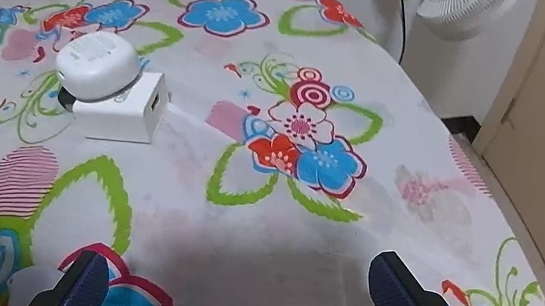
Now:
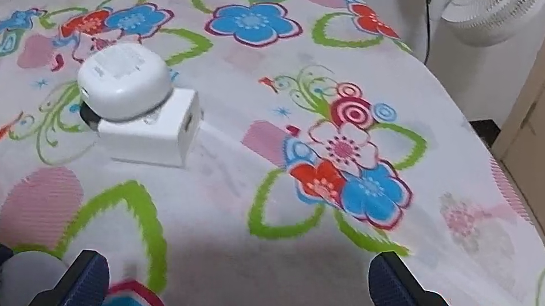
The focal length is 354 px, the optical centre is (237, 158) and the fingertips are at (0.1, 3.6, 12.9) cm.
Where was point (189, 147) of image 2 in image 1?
[157, 126]
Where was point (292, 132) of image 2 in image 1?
[252, 111]
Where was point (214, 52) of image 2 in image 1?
[185, 42]
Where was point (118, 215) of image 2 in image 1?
[89, 186]
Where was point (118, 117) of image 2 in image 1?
[91, 97]
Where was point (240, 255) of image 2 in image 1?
[199, 221]
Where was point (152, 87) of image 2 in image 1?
[123, 69]
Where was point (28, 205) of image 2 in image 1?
[9, 181]
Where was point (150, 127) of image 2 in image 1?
[119, 106]
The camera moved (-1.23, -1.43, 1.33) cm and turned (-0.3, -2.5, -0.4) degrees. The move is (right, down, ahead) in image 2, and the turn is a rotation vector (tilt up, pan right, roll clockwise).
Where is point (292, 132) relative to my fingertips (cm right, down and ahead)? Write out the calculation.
Same point in image 1: (252, 111)
Lens distortion: small
Without the rotation = (252, 111) rotated by (0.3, 2.5, 0.4) degrees = (268, 109)
Parallax in x = 268 - 292 = -24 px
Pixels from centre = 268 - 237 = 31 px
Depth = (focal length × move right - pixels from centre × move ahead) / parallax = (354 × (-1.23) - 31 × 1.33) / (-24) = (-435.42 - 41.23) / (-24) = -476.65 / (-24) = 19.9 cm
Right of the camera = (x - centre x) × depth / focal length = (292 - 237) × 19.9 / 354 = 3.1 cm
Down from the camera = (y - centre y) × depth / focal length = (132 - 158) × 19.9 / 354 = -1.5 cm
From the fingertips = (right, down, depth) - fingertips = (3.1, -1.5, 19.9) - (0.1, 3.6, 12.9) = (3.0, -5.1, 7.0) cm
Is that point where the fingertips would close? no
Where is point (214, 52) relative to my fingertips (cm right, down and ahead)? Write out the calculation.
Same point in image 1: (185, 42)
Lens distortion: too large to triangulate
Estimated depth ≈ 25.5 cm
Right of the camera ≈ -1.7 cm
Down from the camera ≈ -8.0 cm
From the fingertips = (right, down, depth) - fingertips = (-1.7, -8.0, 25.5) - (0.1, 3.6, 12.9) = (-1.8, -11.6, 12.6) cm
Is that point where the fingertips would close? no
